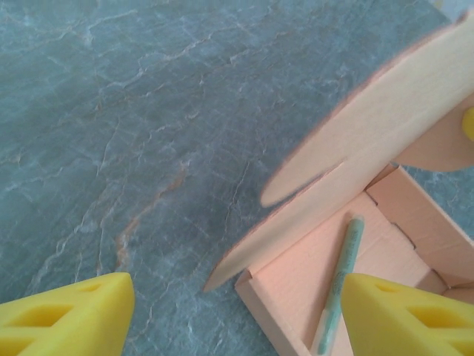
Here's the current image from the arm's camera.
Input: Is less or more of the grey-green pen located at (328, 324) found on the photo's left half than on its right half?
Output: Less
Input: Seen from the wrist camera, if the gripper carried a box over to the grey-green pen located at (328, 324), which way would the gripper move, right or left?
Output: Right
